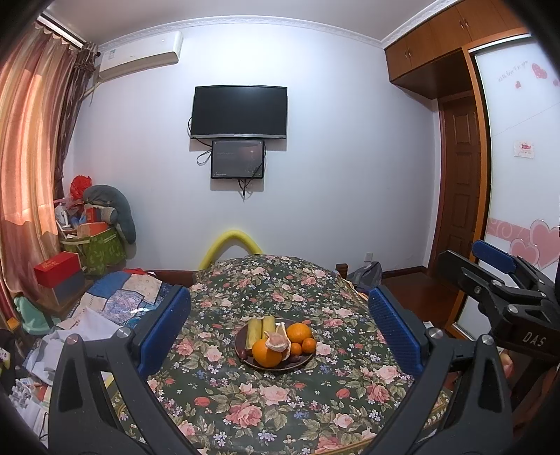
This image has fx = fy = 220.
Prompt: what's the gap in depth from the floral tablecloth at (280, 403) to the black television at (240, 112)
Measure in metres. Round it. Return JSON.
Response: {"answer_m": 1.1}

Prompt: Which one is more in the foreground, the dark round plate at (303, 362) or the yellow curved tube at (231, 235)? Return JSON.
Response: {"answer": "dark round plate"}

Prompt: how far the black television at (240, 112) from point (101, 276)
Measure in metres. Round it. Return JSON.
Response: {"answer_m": 1.6}

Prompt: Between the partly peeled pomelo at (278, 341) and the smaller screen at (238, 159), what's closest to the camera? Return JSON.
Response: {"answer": "partly peeled pomelo"}

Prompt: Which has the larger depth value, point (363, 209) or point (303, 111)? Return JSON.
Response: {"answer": "point (363, 209)"}

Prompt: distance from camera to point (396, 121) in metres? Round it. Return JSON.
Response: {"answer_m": 1.7}

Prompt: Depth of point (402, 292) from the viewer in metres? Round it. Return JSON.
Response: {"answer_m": 1.8}

